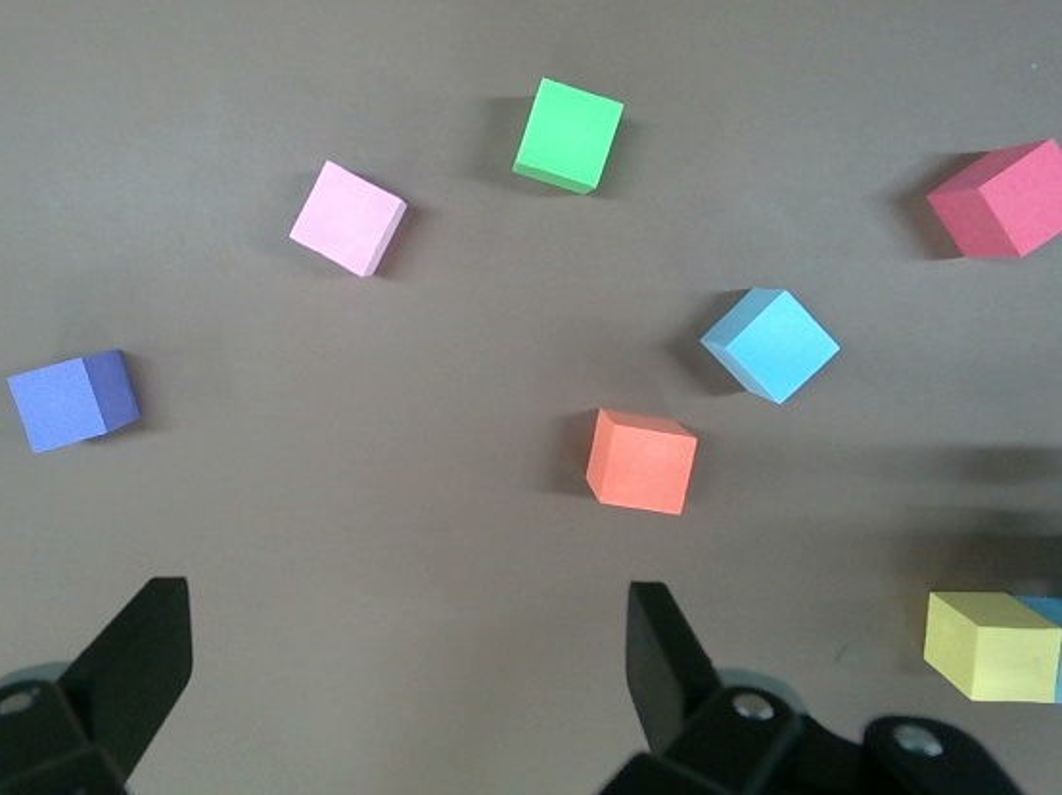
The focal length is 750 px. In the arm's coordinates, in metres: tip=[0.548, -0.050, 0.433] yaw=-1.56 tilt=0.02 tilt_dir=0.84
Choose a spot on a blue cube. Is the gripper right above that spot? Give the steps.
Blue cube: at (769, 343)
Where the gripper would land: (453, 381)
Offset right in the picture ≈ 0.230 m
Offset up in the picture ≈ 0.032 m
Picture right, in the arm's axes = (cos(yaw), sin(yaw)) = (cos(-1.56), sin(-1.56)) = (0.011, -1.000)
Picture up, in the arm's axes = (-sin(yaw), cos(yaw)) = (1.000, 0.011)
Move = offset right × picture right + offset up × picture up = 0.230 × (0.011, -1.000) + 0.032 × (1.000, 0.011) = (0.035, -0.230) m
Goal = tip + move = (0.548, -0.050) + (0.035, -0.230) = (0.583, -0.280) m
Distance to move = √(0.035² + (-0.230)²) = 0.233 m
Lined up (within 0.02 m)? 0.233 ≥ 0.02, so no
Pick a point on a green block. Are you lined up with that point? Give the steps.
Green block: at (574, 123)
Where the gripper would land: (453, 381)
Offset right in the picture ≈ 0.089 m
Offset up in the picture ≈ 0.189 m
Picture right, in the arm's axes = (cos(yaw), sin(yaw)) = (cos(-1.56), sin(-1.56)) = (0.011, -1.000)
Picture up, in the arm's axes = (-sin(yaw), cos(yaw)) = (1.000, 0.011)
Move = offset right × picture right + offset up × picture up = 0.089 × (0.011, -1.000) + 0.189 × (1.000, 0.011) = (0.190, -0.087) m
Goal = tip + move = (0.548, -0.050) + (0.190, -0.087) = (0.738, -0.137) m
Distance to move = √(0.190² + (-0.087)²) = 0.209 m
Lined up (within 0.02 m)? 0.209 ≥ 0.02, so no
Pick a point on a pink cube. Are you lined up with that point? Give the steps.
Pink cube: at (347, 219)
Where the gripper would land: (453, 381)
Offset right in the picture ≈ -0.072 m
Offset up in the picture ≈ 0.126 m
Picture right, in the arm's axes = (cos(yaw), sin(yaw)) = (cos(-1.56), sin(-1.56)) = (0.011, -1.000)
Picture up, in the arm's axes = (-sin(yaw), cos(yaw)) = (1.000, 0.011)
Move = offset right × picture right + offset up × picture up = -0.072 × (0.011, -1.000) + 0.126 × (1.000, 0.011) = (0.125, 0.073) m
Goal = tip + move = (0.548, -0.050) + (0.125, 0.073) = (0.673, 0.023) m
Distance to move = √(0.125² + 0.073²) = 0.145 m
Lined up (within 0.02 m)? 0.145 ≥ 0.02, so no
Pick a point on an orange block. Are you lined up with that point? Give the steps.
Orange block: at (643, 454)
Where the gripper would land: (453, 381)
Offset right in the picture ≈ 0.139 m
Offset up in the picture ≈ -0.050 m
Picture right, in the arm's axes = (cos(yaw), sin(yaw)) = (cos(-1.56), sin(-1.56)) = (0.011, -1.000)
Picture up, in the arm's axes = (-sin(yaw), cos(yaw)) = (1.000, 0.011)
Move = offset right × picture right + offset up × picture up = 0.139 × (0.011, -1.000) + (-0.050) × (1.000, 0.011) = (-0.048, -0.140) m
Goal = tip + move = (0.548, -0.050) + (-0.048, -0.140) = (0.500, -0.190) m
Distance to move = √((-0.048)² + (-0.140)²) = 0.148 m
Lined up (within 0.02 m)? 0.148 ≥ 0.02, so no
